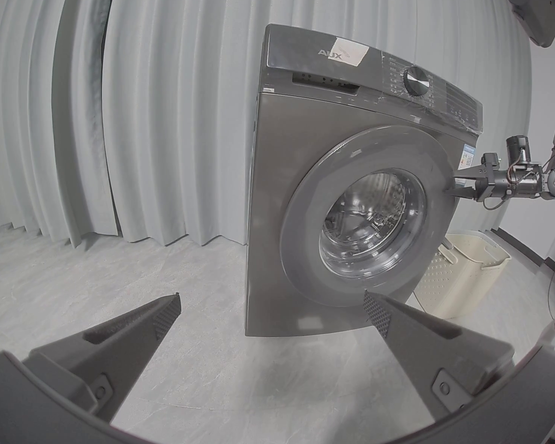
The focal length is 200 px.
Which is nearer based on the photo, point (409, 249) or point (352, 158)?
point (352, 158)

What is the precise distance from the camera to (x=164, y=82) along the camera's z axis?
620mm

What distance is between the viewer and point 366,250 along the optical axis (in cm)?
58.1

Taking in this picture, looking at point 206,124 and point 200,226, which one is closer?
point 206,124

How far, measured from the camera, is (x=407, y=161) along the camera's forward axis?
0.351m

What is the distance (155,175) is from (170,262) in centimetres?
42.6

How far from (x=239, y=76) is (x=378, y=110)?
62.7cm

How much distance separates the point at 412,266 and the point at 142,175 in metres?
1.152

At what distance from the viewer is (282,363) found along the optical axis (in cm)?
56.7

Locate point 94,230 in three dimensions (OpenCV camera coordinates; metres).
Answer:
(-1.033, 0.078, 0.849)

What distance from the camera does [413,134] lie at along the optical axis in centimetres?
31.1

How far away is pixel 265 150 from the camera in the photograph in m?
0.326

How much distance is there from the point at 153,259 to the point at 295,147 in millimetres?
909

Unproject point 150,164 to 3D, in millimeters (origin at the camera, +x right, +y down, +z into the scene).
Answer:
(-569, -245, 748)

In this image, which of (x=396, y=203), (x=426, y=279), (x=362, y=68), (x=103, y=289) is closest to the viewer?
(x=362, y=68)

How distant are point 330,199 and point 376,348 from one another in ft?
2.078

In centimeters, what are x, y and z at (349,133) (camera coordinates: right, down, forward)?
(13.3, -15.9, 32.4)

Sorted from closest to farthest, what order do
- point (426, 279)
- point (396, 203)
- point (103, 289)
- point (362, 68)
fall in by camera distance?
point (362, 68), point (396, 203), point (103, 289), point (426, 279)

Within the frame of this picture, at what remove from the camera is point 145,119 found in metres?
0.654

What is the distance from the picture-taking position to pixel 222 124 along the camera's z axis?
0.780 m

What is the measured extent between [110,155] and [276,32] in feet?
2.910

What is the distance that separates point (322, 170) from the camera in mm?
325

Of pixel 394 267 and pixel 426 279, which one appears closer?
pixel 394 267
